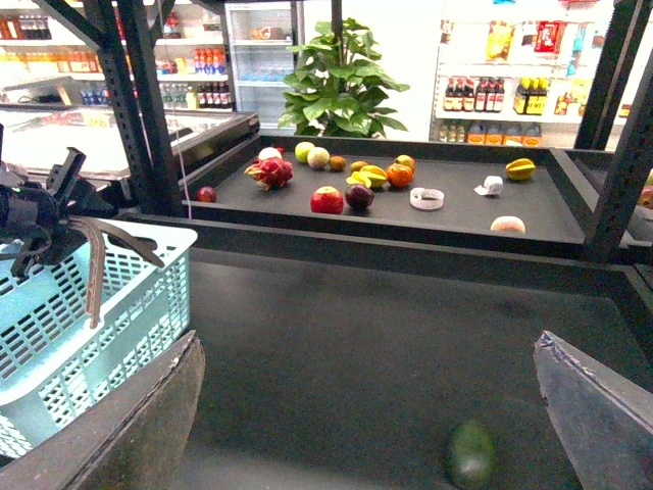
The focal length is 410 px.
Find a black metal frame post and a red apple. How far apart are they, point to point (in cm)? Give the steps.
Black metal frame post: pixel (602, 109), depth ≈ 161.9 cm
Red apple: pixel (328, 199), depth ≈ 113.3 cm
Difference in the image plane ≈ 118.5 cm
Depth difference = 161.9 - 113.3 = 48.6 cm
Total distance = √(difference in the image plane² + depth difference²) = √(118.5² + 48.6²) = 128.1 cm
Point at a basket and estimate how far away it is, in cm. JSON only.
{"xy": [59, 364], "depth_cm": 42.0}
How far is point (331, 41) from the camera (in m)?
2.303
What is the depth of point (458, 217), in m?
1.153
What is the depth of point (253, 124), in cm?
168.9
